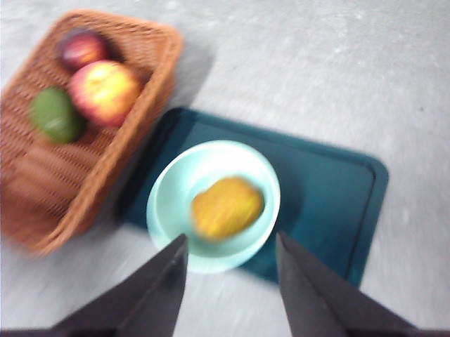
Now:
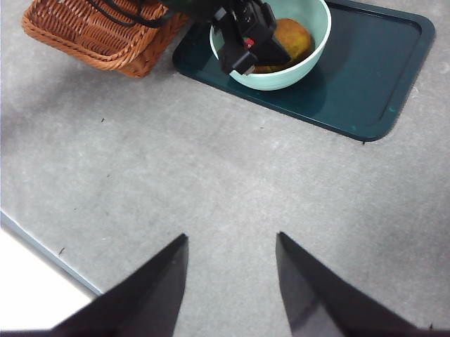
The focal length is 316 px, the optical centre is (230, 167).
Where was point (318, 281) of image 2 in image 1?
on the gripper
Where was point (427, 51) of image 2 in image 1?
[383, 198]
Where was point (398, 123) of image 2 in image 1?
[363, 288]
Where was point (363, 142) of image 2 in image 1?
hidden
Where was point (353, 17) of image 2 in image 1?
[303, 154]
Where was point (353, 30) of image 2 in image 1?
[304, 171]
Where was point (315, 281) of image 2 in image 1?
on the gripper
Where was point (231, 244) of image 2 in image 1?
out of view
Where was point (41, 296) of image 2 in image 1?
out of view
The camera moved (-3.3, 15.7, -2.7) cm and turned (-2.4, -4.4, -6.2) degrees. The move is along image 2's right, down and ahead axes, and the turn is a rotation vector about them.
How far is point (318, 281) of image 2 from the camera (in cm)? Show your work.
In image 1: it moves with the camera, so can't triangulate
Depth by eye ≈ 8.4 cm
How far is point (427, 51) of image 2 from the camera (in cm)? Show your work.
In image 1: (383, 198)
Lens distortion: small
Without the rotation = (383, 198) rotated by (2.4, 4.4, 6.2) degrees = (410, 204)
Disparity in y = 204 - 51 = 153 px
Pixels from centre = 204 - 167 = 37 px
Depth = (focal length * move down - pixels from centre * move ahead) / disparity = (316 * 15.7 - 37 * (-2.7)) / 153 = (4961.2 - (-99.9)) / 153 = 5061.1 / 153 = 33.1 cm
